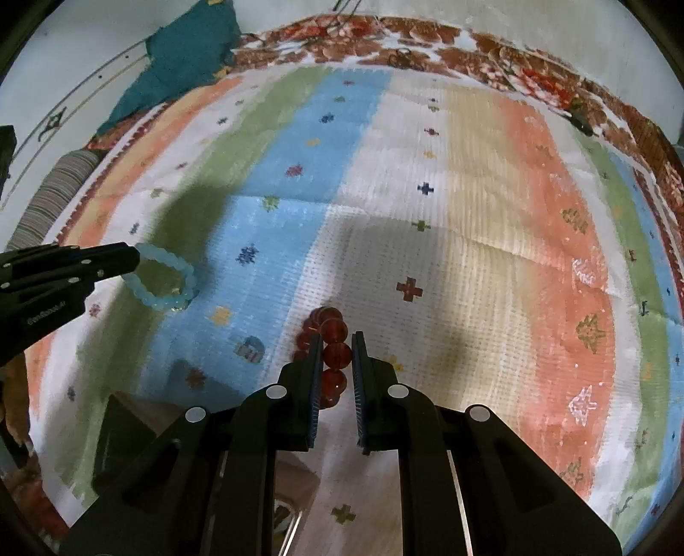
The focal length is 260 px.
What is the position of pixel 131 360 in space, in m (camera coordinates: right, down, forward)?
(-0.199, 0.077, 0.181)

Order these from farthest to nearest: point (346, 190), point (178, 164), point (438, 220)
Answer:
point (178, 164) → point (346, 190) → point (438, 220)

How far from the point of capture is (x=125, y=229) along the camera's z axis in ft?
0.855

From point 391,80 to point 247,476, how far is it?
0.529 meters

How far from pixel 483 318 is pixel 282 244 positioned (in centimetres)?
17.7

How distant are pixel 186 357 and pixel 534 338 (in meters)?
0.286

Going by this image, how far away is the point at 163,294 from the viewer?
8.40 inches

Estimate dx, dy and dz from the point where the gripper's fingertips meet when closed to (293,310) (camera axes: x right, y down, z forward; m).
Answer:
(-0.038, -0.013, 0.068)

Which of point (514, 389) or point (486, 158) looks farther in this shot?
point (486, 158)

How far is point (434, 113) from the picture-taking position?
12.08 inches

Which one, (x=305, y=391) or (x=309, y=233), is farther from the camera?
(x=309, y=233)

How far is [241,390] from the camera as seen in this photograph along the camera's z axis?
0.570 feet

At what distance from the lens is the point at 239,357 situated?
0.185 m

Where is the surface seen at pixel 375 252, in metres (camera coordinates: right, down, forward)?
(0.027, -0.022, 0.209)

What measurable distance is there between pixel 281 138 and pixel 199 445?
341 millimetres

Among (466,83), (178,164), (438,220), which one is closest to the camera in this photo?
(438,220)

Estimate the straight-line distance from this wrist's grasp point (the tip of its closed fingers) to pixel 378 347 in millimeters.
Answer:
55

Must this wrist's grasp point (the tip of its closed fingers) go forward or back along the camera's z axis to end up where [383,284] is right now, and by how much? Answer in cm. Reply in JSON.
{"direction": "forward", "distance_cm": 6.7}

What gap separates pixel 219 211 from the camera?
25.3 centimetres

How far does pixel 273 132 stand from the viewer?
0.312m

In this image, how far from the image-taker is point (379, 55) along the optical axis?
1.439 feet

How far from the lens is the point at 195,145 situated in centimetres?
32.5

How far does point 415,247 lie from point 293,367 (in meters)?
0.149

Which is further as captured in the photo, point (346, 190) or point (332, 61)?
point (332, 61)

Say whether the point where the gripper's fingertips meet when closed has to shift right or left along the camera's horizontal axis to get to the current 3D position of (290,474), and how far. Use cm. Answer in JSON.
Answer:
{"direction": "left", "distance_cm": 3.6}

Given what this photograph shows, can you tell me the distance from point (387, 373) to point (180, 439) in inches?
2.92

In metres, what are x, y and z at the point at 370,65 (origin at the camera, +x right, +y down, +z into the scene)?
(0.062, -0.453, 0.417)
